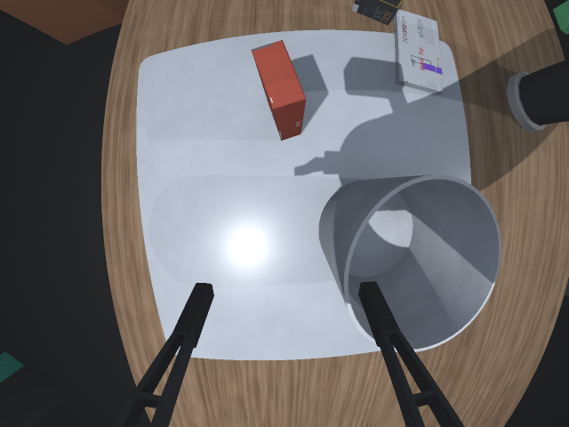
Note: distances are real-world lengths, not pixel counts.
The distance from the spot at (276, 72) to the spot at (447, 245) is 193 millimetres.
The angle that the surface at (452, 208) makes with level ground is 90 deg.
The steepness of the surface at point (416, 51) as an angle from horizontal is 0 deg.
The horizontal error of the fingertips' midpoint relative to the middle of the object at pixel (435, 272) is 85 millimetres.
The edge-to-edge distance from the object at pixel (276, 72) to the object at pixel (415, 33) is 126 millimetres.
